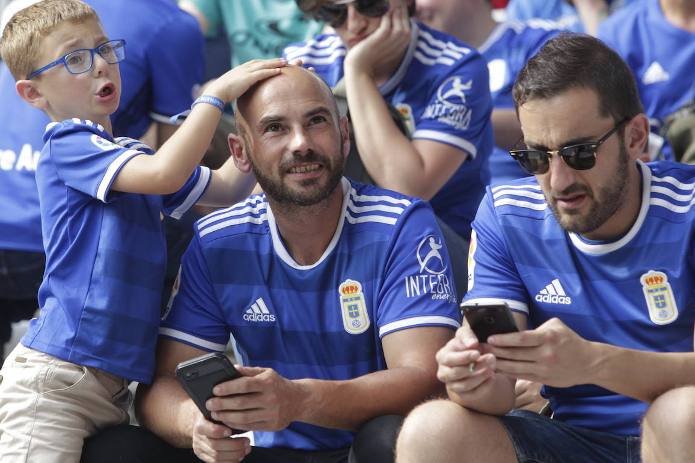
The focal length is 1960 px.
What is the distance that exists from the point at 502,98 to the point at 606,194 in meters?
3.81

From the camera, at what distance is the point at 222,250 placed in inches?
214

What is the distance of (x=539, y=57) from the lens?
16.4 ft

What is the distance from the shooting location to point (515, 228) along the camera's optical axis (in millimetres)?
5135

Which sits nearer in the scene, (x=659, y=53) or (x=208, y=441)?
(x=208, y=441)

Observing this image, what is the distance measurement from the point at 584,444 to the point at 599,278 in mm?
443

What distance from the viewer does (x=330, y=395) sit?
4.79 meters

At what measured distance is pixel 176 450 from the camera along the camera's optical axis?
5.22m

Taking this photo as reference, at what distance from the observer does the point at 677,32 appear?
7921 millimetres

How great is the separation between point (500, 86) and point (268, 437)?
11.3 ft

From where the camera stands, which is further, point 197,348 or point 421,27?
point 421,27

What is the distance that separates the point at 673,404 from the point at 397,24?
2.95m

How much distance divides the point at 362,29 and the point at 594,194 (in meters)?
2.25

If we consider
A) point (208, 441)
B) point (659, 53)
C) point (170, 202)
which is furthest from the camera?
point (659, 53)

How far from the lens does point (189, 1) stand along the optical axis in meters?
9.70

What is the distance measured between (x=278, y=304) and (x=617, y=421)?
100cm

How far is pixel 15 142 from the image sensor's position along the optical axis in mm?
7288

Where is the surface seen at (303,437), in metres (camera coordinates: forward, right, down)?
(5.34, -0.12, 0.56)

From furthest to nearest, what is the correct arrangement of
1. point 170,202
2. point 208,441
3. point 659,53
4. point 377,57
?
point 659,53
point 377,57
point 170,202
point 208,441

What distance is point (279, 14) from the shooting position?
946 cm

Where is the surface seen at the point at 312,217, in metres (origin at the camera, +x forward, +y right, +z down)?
(5.32, -0.09, -0.04)

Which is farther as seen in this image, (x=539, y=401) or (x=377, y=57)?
(x=377, y=57)

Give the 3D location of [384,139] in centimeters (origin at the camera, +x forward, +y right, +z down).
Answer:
(652, 12, -31)
